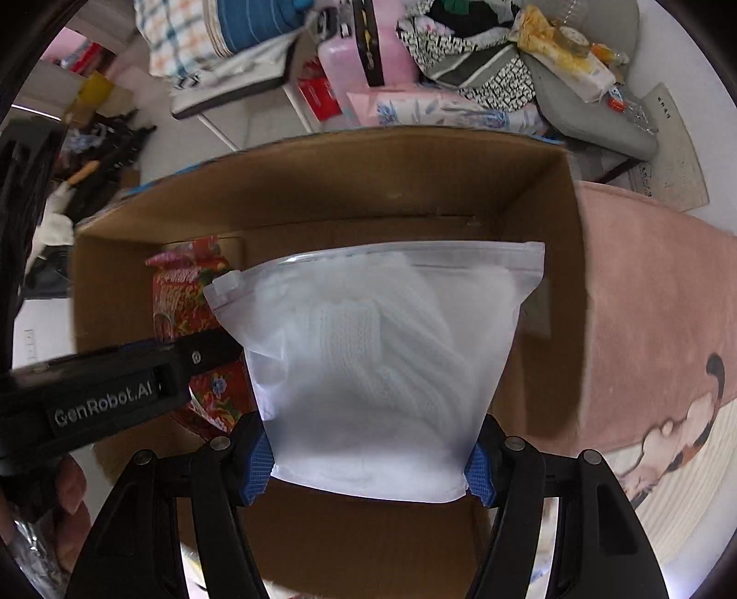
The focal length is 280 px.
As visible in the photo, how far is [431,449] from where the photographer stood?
0.278ft

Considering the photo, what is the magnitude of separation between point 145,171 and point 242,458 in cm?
162.2

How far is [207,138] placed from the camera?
0.929 metres

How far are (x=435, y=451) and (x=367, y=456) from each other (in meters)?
0.023

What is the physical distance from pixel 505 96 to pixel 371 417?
2.244 feet

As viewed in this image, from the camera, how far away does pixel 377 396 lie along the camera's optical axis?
8.0 centimetres

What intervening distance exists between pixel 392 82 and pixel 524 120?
1.022 ft

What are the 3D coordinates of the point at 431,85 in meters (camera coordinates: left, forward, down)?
(-0.143, 0.480, -0.507)

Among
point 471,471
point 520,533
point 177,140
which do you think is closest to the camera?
point 520,533

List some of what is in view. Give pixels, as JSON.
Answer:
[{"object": "wipes pack", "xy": [184, 286]}, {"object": "pink blanket", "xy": [653, 332]}, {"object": "box", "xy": [414, 184]}, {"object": "grey cushion", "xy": [594, 120]}]

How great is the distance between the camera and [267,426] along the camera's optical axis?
0.091 metres

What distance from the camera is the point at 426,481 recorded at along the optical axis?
85 mm

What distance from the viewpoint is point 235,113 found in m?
0.906

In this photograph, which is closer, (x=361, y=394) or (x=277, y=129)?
(x=361, y=394)

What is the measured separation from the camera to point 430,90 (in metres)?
0.484

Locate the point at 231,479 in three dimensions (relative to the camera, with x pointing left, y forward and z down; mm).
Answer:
(40, 66, 49)

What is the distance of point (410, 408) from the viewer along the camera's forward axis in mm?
79

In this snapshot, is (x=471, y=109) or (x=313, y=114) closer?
(x=471, y=109)
